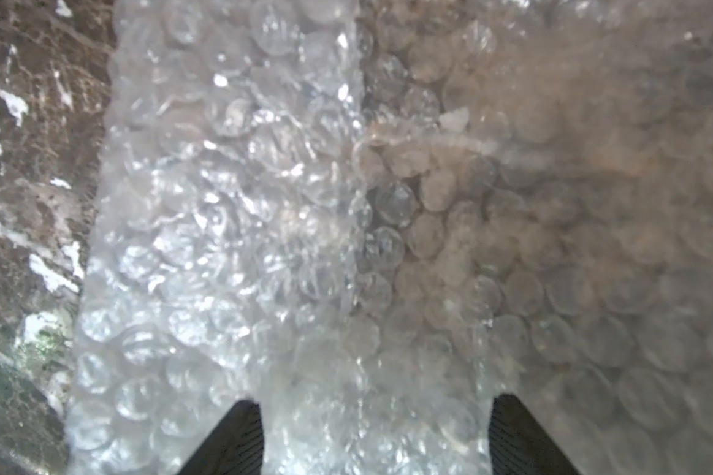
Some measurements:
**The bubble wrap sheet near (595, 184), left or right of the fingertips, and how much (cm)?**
right by 5.0 cm

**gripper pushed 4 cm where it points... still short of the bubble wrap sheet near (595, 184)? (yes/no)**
no

